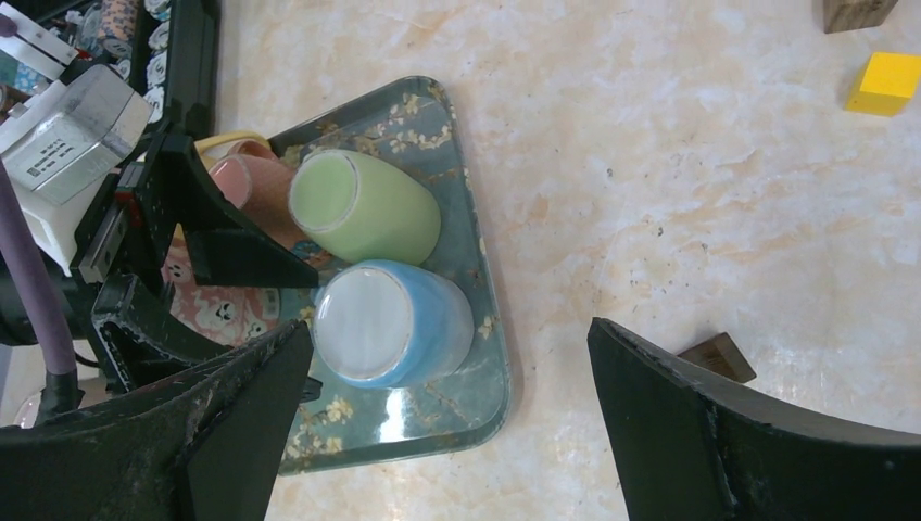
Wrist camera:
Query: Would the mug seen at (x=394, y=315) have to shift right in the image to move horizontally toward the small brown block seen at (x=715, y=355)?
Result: yes
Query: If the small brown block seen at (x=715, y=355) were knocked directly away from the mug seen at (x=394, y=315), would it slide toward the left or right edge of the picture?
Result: right
